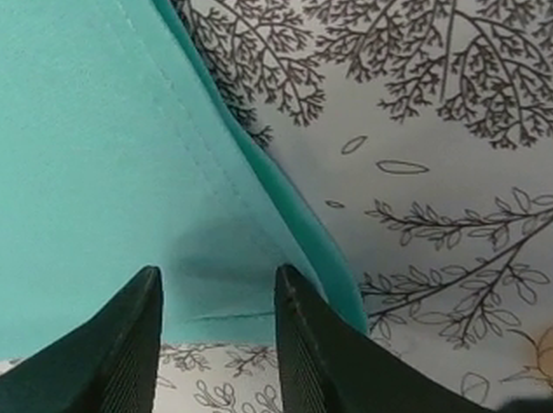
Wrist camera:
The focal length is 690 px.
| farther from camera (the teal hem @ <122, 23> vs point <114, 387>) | the teal hem @ <122, 23> |
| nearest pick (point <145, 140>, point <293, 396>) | point <293, 396> |
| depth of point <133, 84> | 13.6 cm |
